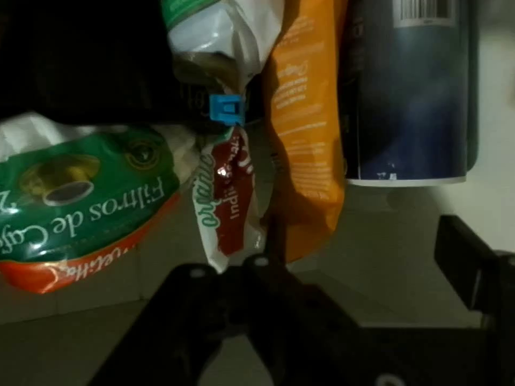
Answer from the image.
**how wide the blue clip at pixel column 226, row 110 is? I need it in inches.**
0.7 in

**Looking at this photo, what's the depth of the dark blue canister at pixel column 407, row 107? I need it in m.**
0.237 m

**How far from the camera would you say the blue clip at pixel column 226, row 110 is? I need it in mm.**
197 mm

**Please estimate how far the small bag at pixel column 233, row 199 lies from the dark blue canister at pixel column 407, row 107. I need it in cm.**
11.8 cm

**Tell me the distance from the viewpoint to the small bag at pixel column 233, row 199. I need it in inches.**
9.4 in

